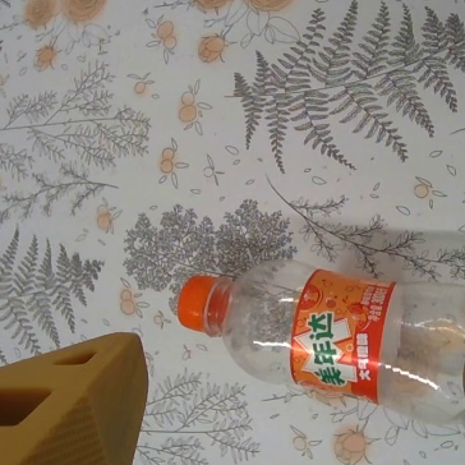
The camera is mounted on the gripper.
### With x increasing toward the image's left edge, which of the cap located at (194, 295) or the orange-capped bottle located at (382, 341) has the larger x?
the cap

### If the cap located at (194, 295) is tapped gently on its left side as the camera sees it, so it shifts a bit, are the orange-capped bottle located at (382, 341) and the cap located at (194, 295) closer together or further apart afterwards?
closer together

